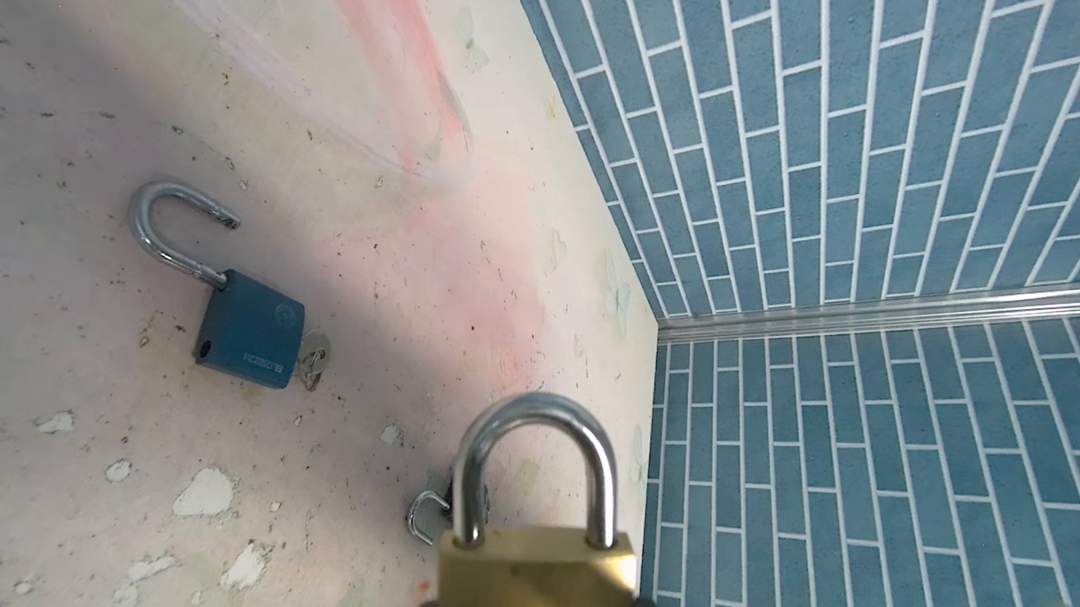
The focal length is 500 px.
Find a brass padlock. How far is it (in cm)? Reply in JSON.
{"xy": [533, 586], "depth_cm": 8.4}
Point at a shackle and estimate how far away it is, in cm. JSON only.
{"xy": [538, 408], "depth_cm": 8.5}
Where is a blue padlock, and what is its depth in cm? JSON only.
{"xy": [252, 327], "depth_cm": 20.2}
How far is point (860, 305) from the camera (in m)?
0.78
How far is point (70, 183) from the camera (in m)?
0.16
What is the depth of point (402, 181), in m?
0.31
